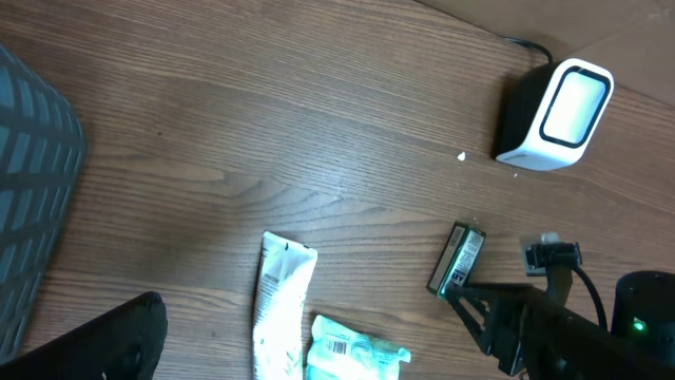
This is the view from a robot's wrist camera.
Prompt: Give the true size of the slim green box along its longest axis.
A. 20mm B. 9mm C. 93mm D. 43mm
Response: C.

Prompt: How distant is the black barcode at <335, 346> from the teal packet at <354, 357>?
Response: 23mm.

